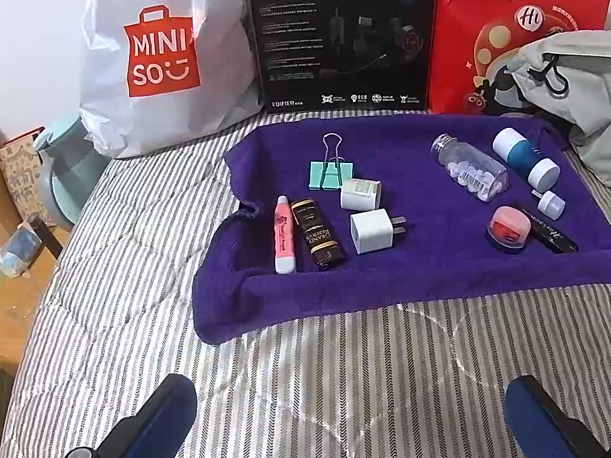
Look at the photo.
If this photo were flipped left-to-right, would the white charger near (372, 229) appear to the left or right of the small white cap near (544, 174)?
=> right
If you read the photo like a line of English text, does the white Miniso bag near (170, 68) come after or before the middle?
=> before
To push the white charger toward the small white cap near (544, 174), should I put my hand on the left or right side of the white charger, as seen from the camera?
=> left
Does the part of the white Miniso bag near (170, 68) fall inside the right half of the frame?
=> no
